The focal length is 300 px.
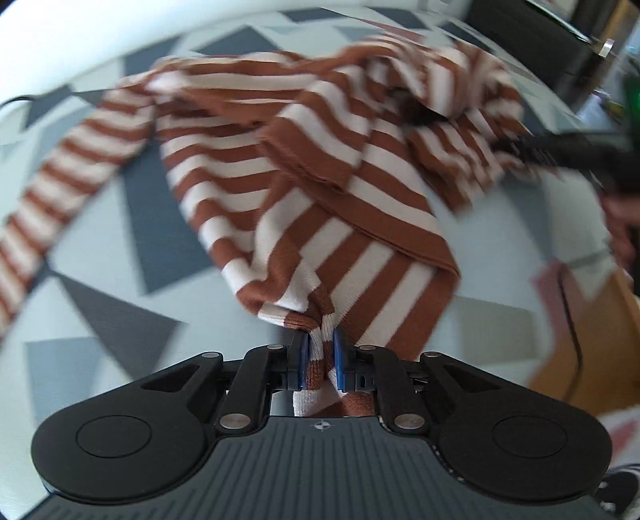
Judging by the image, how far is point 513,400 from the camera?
60 mm

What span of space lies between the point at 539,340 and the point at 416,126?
0.676ft

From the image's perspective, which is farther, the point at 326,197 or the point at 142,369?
the point at 326,197

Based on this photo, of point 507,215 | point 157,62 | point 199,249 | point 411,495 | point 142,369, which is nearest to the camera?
point 411,495

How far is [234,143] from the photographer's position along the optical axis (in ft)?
0.69

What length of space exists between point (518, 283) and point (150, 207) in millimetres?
293

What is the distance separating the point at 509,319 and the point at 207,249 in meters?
0.22

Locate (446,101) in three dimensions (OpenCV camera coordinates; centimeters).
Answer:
(10.1, -13.2, 20.3)

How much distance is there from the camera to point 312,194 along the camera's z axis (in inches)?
7.59

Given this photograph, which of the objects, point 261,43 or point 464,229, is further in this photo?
point 261,43

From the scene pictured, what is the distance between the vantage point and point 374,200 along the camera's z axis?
0.662 feet

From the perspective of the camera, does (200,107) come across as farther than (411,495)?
Yes

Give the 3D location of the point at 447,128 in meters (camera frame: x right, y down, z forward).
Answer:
(0.108, -0.117, 0.223)

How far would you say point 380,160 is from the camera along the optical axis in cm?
21.2

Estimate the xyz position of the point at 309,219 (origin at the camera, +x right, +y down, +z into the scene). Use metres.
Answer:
(-0.008, -0.028, 0.191)

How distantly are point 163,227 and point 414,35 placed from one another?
0.48 m

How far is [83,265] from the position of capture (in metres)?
0.17

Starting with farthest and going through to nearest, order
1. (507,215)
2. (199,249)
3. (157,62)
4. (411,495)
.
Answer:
(157,62), (507,215), (199,249), (411,495)

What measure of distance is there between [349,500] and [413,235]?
177mm

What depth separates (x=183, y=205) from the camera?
0.650 feet

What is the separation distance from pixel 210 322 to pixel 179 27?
460 mm

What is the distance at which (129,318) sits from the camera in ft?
0.54

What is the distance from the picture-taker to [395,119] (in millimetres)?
227
